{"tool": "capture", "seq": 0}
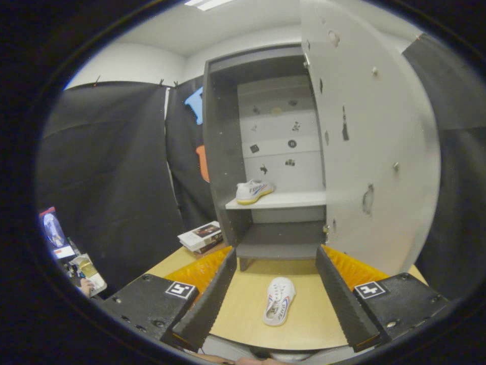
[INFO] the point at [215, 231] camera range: 81 centimeters
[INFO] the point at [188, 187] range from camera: 114 centimeters
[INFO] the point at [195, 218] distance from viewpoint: 119 centimeters
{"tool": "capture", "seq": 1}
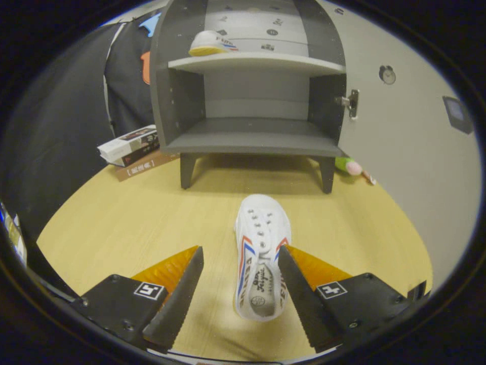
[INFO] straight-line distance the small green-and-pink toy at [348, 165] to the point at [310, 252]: 29 centimeters
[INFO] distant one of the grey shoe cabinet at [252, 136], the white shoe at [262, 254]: The grey shoe cabinet
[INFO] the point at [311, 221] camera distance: 29 centimeters
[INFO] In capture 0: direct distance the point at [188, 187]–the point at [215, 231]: 48 centimeters
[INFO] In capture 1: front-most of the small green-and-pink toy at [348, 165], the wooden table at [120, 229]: The wooden table
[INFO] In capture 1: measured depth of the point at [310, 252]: 23 centimeters
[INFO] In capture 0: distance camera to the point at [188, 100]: 107 centimeters
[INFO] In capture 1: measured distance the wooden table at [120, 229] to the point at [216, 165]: 34 centimeters
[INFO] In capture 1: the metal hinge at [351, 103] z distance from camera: 20 centimeters
